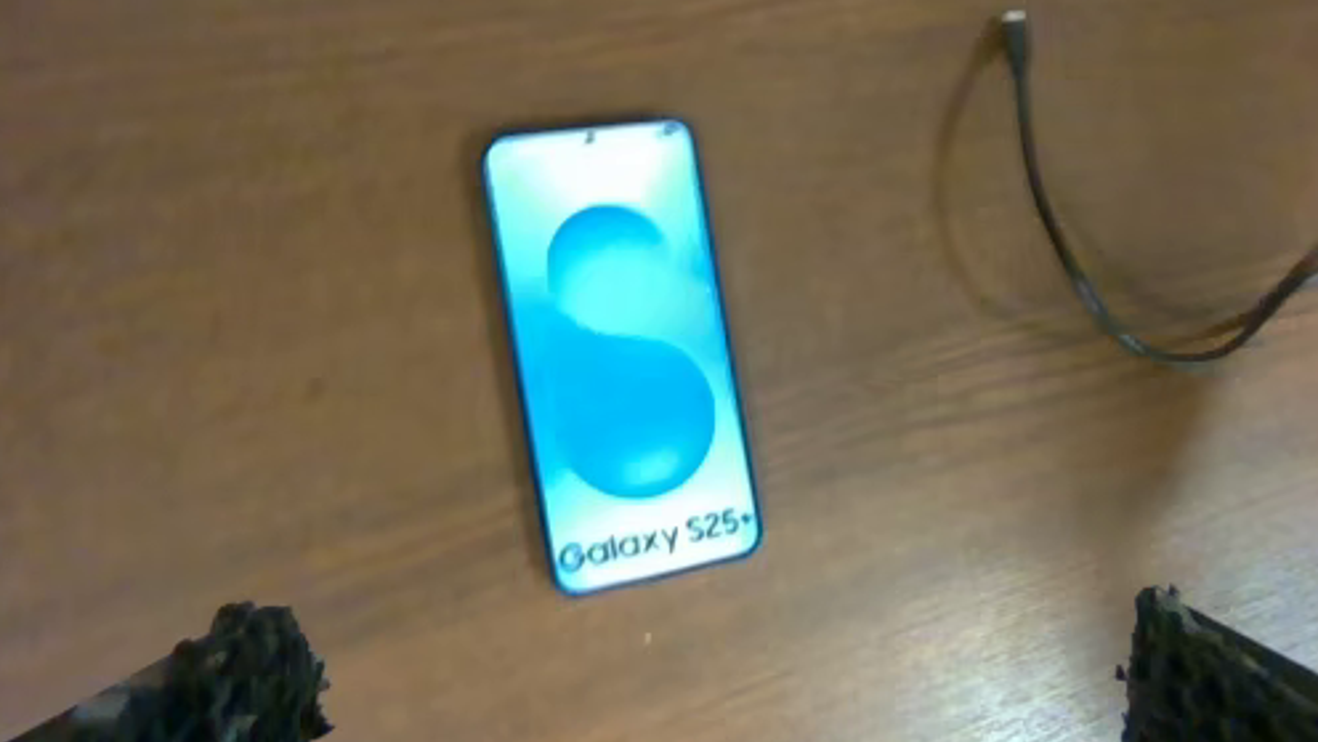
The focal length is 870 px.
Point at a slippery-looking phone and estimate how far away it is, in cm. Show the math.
Position in the image: (599, 211)
Edges: (583, 129), (661, 574)
Span in pixels = √((661 − 583)² + (574 − 129)²) = 452 px
Actual span ≈ 15.8 cm
Depth = focal length × actual span / span in pixels = 870 × 15.8 / 452 = 30.4 cm
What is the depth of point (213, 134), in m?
0.278
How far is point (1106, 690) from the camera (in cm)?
35.7
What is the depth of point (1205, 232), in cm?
38.7
